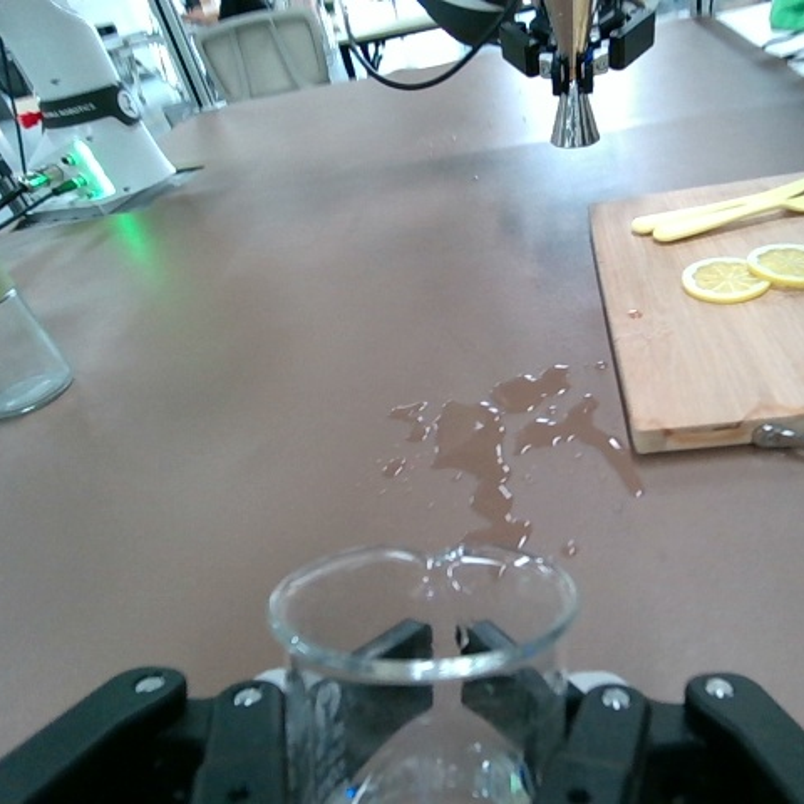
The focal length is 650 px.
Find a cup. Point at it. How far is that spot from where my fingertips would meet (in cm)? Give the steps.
Where the fingertips would meet: at (453, 641), depth ≈ 16.4 cm
Cup: at (427, 677), depth ≈ 10.1 cm
Forward = object depth - fingertip depth = 10.1 - 16.4 = -6.3 cm
Right of the fingertips ≈ 0.0 cm
Down from the fingertips ≈ -1.7 cm
Total distance = √(forward² + right² + down²) = √((-6.3)² + 0.0² + (-1.7)²) = 6.5 cm
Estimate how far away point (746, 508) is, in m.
0.306
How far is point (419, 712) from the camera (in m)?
0.108
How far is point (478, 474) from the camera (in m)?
0.358
